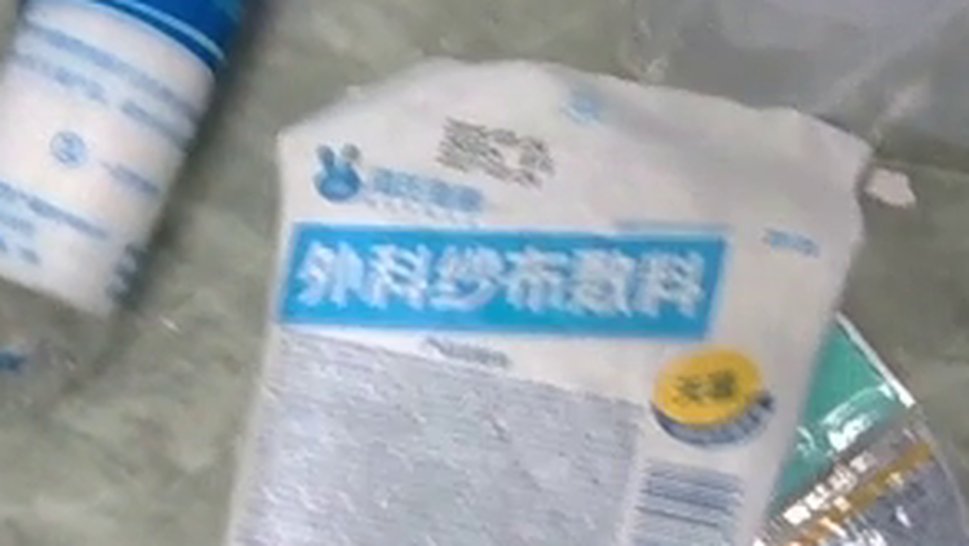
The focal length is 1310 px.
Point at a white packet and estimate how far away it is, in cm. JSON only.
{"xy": [560, 282], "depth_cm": 21.4}
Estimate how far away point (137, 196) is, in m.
0.211
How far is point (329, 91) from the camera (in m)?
0.234
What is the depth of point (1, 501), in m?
0.231
